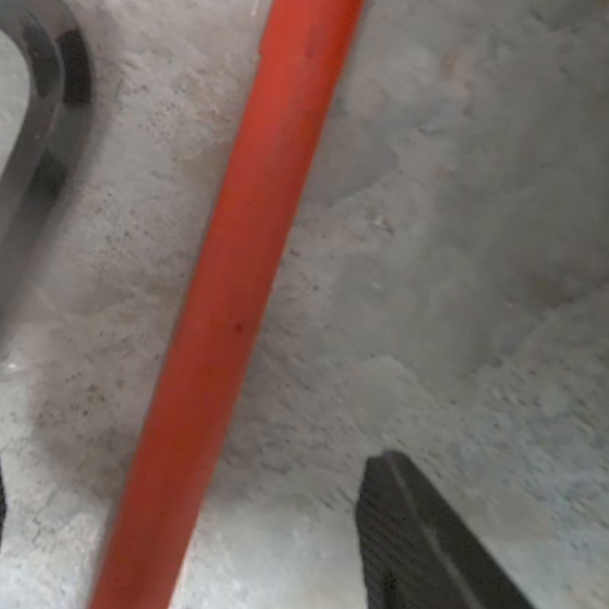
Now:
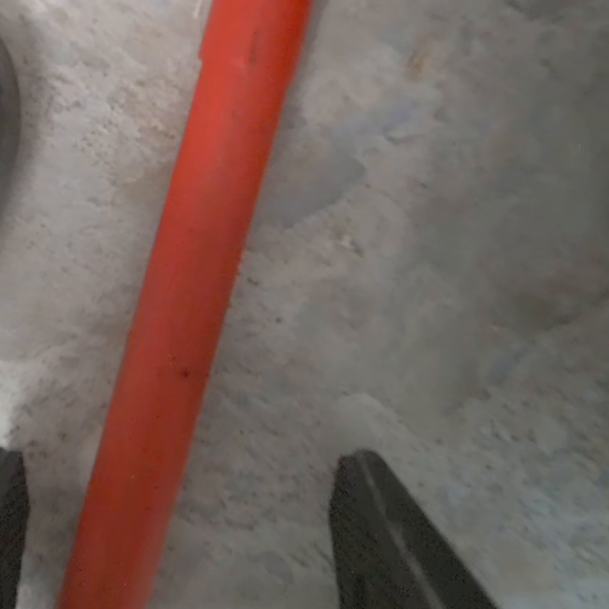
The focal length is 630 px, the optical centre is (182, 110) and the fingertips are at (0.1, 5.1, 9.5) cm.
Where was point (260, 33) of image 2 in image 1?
[315, 33]
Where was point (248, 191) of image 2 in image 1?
[298, 174]
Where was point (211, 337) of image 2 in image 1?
[259, 303]
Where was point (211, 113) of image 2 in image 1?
[268, 103]
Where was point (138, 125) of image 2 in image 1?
[198, 109]
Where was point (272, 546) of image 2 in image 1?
[301, 489]
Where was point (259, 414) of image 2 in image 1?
[295, 371]
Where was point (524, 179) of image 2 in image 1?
[539, 173]
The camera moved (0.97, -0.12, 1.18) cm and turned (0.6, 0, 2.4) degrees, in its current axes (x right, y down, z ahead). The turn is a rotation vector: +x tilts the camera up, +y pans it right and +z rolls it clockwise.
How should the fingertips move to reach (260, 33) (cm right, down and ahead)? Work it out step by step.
Match in image 1: (315, 33)
Lens distortion: small
Without the rotation = (315, 33) rotated by (-0.6, 0, -2.4) degrees = (312, 34)
Disparity in x = 312 − 260 = 52 px
Pixels from centre = 312 − 182 = 130 px
Depth = (focal length × move right − pixels from centre × move ahead) / disparity = (630 × 0.97 − 130 × 1.18) / 52 = (611.1 − 153.4) / 52 = 457.7 / 52 = 8.8 cm
Right of the camera = (x − centre x) × depth / focal length = (260 − 182) × 8.8 / 630 = 1.1 cm
Down from the camera = (y − centre y) × depth / focal length = (33 − 110) × 8.8 / 630 = -1.1 cm
Offset = (right, down, depth) − fingertips = (1.1, -1.1, 8.8) − (0.1, 5.1, 9.5) = (1.0, -6.2, -0.7) cm
Would closing now pinch that exact spot? no
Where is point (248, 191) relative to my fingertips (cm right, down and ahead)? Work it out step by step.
Match in image 1: (298, 174)
Lens distortion: small
Without the rotation = (298, 174) rotated by (-0.6, 0, -2.4) degrees = (301, 176)
Disparity in x = 301 − 248 = 53 px
Pixels from centre = 301 − 182 = 119 px
Depth = (focal length × move right − pixels from centre × move ahead) / disparity = (630 × 0.97 − 119 × 1.18) / 53 = (611.1 − 140.42) / 53 = 470.68 / 53 = 8.9 cm
Right of the camera = (x − centre x) × depth / focal length = (248 − 182) × 8.9 / 630 = 0.9 cm
Down from the camera = (y − centre y) × depth / focal length = (191 − 110) × 8.9 / 630 = 1.1 cm
Offset = (right, down, depth) − fingertips = (0.9, 1.1, 8.9) − (0.1, 5.1, 9.5) = (0.8, -4.0, -0.6) cm
Would closing now pinch that exact spot? no
